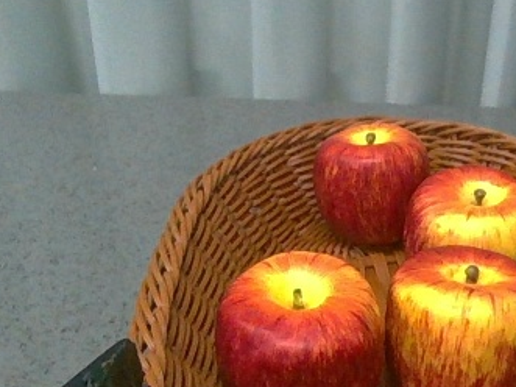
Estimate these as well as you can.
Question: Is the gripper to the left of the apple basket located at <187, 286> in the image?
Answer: No.

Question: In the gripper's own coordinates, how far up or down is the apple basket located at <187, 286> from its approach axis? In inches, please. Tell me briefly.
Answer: Move the gripper 3.9 inches down.

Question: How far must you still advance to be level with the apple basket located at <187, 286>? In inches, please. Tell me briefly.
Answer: 5.9 inches along the approach axis.

